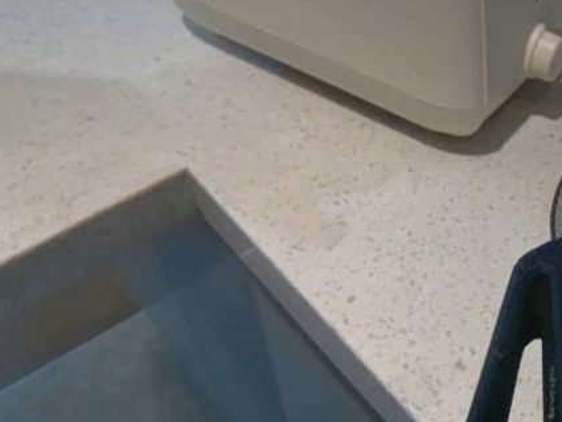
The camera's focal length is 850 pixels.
Camera distance of pixel 61,220?
(1) 48.5 cm (2) 97.0 cm
1
Depth to pixel 148,82, please.
(1) 54.9 cm (2) 31.4 cm
1
Please give distance of pixel 148,82 from pixel 344,45.
(1) 13.5 cm (2) 19.8 cm
1
Taking depth into account, what's the distance between pixel 522,90 and pixel 142,179?
(1) 38.9 cm (2) 22.4 cm (3) 12.9 cm
2
